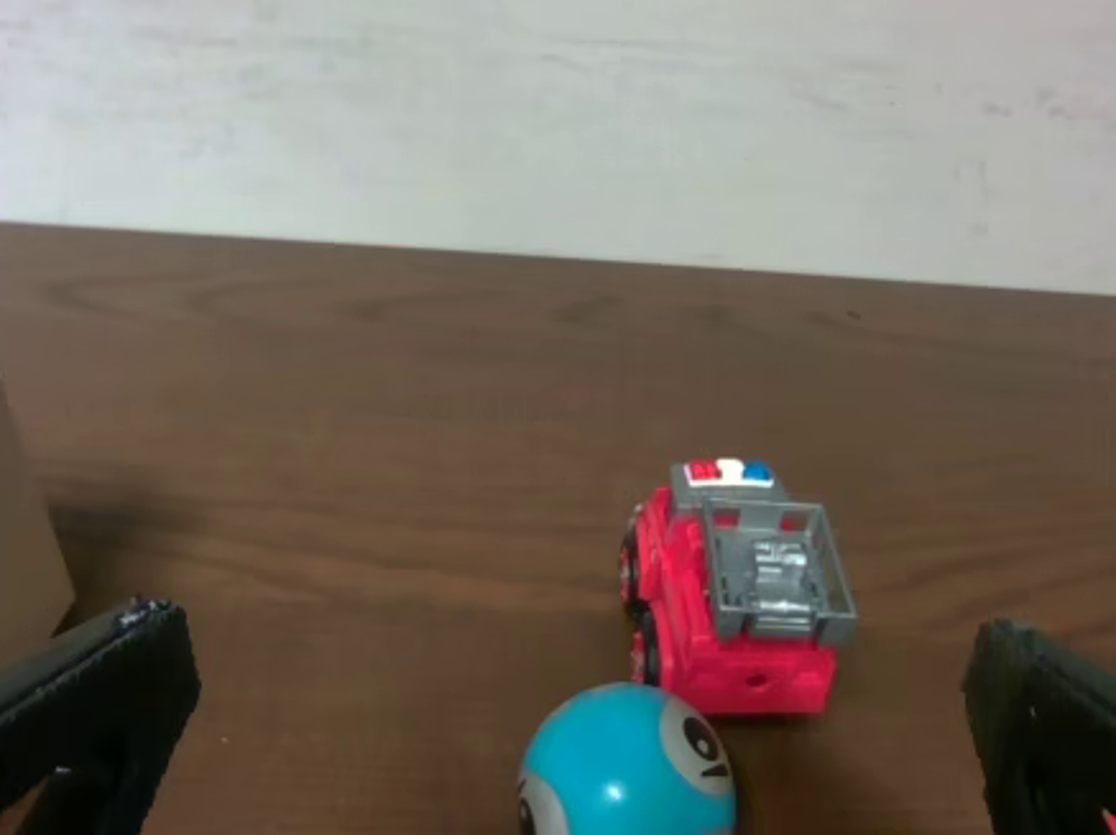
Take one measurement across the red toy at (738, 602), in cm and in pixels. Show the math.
Real size ≈ 8.2 cm
Edge pixels: (738, 460), (738, 711)
Size in pixels = 711 − 460 = 251 px
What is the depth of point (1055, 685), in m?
0.079
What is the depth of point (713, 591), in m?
0.232
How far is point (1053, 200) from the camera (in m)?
0.584
